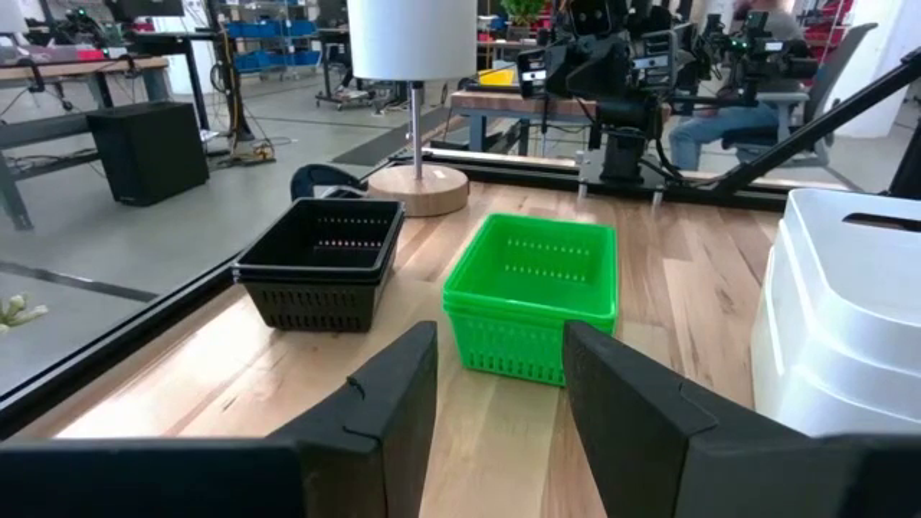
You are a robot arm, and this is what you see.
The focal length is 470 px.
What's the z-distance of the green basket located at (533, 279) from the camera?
44.4 centimetres

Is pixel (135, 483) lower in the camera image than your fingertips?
Yes

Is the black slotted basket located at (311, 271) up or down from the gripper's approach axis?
Down

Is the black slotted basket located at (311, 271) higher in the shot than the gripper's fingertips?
Yes

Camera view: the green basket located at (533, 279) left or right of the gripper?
Right

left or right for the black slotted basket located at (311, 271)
Left

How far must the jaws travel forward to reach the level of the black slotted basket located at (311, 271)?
23.4 centimetres

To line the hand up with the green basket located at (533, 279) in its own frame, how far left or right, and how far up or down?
5.4 centimetres right; 11.1 centimetres down

